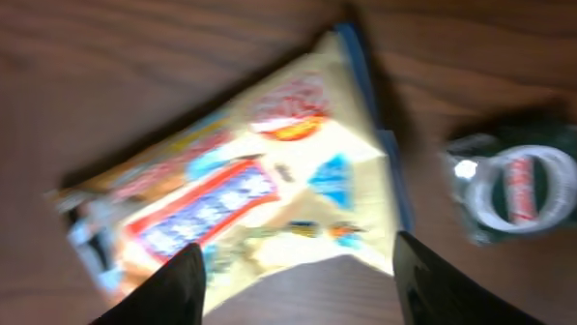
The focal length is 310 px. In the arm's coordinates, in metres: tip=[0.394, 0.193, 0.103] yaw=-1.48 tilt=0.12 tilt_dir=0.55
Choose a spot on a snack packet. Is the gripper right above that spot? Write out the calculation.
Snack packet: at (514, 156)
Going straight down, the gripper lands at: (297, 170)
Gap right in the picture ~ 0.118 m
Gap up in the picture ~ 0.006 m
Picture right, in the arm's axes = (cos(yaw), sin(yaw)) = (cos(-1.48), sin(-1.48)) = (0.091, -0.996)
Picture up, in the arm's axes = (-sin(yaw), cos(yaw)) = (0.996, 0.091)
Move = gap right * picture right + gap up * picture up = 0.118 * (0.091, -0.996) + 0.006 * (0.996, 0.091) = (0.017, -0.117) m
Target = tip + move = (0.394, 0.193) + (0.017, -0.117) = (0.411, 0.076) m
Length of the move = sqrt(0.017**2 + (-0.117)**2) = 0.118 m
Lined up (within 0.02 m)? 0.118 >= 0.02, so no
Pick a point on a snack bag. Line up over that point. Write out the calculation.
Snack bag: at (269, 185)
Going straight down, the gripper lands at: (297, 170)
Gap right in the picture ~ -0.015 m
Gap up in the picture ~ -0.010 m
Picture right, in the arm's axes = (cos(yaw), sin(yaw)) = (cos(-1.48), sin(-1.48)) = (0.091, -0.996)
Picture up, in the arm's axes = (-sin(yaw), cos(yaw)) = (0.996, 0.091)
Move = gap right * picture right + gap up * picture up = -0.015 * (0.091, -0.996) + (-0.010) * (0.996, 0.091) = (-0.011, 0.014) m
Target = tip + move = (0.394, 0.193) + (-0.011, 0.014) = (0.383, 0.207) m
Length of the move = sqrt((-0.011)**2 + 0.014**2) = 0.018 m
Already lined up (within 0.02 m)? 0.018 < 0.02, so yes
